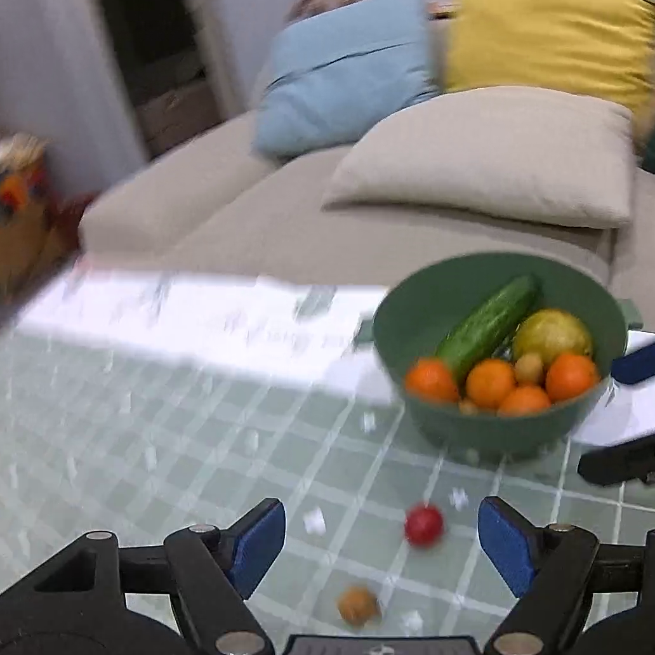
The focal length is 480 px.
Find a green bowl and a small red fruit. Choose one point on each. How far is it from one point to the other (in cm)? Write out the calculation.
Green bowl: pixel (493, 430), depth ≈ 28.7 cm
Small red fruit: pixel (424, 524), depth ≈ 30.1 cm
Difference in the image plane ≈ 7.5 cm
Depth difference = 30.1 - 28.7 = 1.4 cm
Distance = √(difference in the image plane² + depth difference²) = √(7.5² + 1.4²) = 7.6 cm
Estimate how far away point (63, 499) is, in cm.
39.1
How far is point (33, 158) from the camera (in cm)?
184.4
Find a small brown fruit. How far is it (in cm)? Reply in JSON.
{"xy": [357, 605], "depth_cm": 27.0}
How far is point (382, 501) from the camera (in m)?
0.345
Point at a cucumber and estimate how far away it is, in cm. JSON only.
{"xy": [489, 325], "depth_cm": 37.7}
